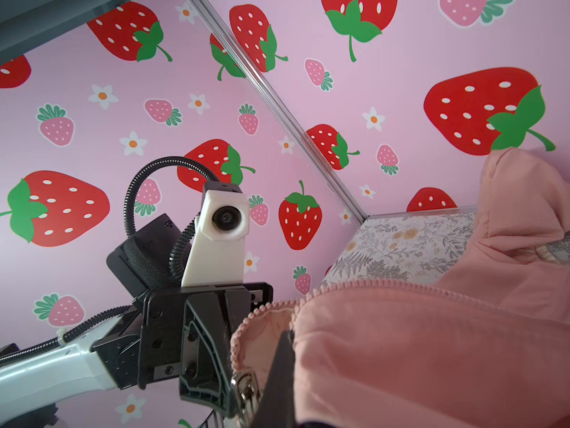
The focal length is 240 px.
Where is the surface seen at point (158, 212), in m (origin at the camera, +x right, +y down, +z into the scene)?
(-0.350, -0.005, 0.687)

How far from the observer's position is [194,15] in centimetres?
76.0

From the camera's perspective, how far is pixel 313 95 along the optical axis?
70.1 cm

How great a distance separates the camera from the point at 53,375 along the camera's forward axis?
0.794ft

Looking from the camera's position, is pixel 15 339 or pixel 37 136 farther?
pixel 37 136

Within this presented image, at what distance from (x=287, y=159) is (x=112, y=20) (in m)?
0.604

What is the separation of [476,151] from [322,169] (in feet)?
1.554

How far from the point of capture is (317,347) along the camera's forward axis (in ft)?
0.268

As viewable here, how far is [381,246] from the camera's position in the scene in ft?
2.253

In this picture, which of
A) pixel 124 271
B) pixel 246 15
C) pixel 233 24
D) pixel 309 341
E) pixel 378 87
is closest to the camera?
pixel 309 341

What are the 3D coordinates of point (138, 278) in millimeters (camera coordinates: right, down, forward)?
(-140, 58, 239)

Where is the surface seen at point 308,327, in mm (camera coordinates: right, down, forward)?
(9, 40, 90)

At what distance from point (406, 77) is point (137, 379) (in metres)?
0.606

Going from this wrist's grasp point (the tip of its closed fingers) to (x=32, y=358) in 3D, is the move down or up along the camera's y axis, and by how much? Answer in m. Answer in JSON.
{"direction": "down", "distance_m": 0.085}

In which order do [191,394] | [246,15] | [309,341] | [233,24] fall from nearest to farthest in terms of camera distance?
[309,341] → [191,394] → [246,15] → [233,24]

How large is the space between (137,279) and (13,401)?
0.158 meters

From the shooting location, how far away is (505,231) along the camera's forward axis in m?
0.329

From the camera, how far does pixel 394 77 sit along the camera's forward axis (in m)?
0.503

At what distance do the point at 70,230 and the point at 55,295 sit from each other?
5.60 inches

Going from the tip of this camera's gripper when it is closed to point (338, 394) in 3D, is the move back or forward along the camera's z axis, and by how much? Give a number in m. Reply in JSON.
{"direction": "back", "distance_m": 0.032}

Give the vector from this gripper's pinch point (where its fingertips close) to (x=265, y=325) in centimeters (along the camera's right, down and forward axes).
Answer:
(-1.3, 0.4, 2.9)

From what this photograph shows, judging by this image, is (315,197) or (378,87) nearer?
(378,87)

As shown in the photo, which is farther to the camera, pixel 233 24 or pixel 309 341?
pixel 233 24

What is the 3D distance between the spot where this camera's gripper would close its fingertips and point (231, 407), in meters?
0.057

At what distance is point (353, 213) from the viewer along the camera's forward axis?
928 millimetres

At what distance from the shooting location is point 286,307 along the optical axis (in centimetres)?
12.3

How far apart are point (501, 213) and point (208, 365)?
41.5 cm
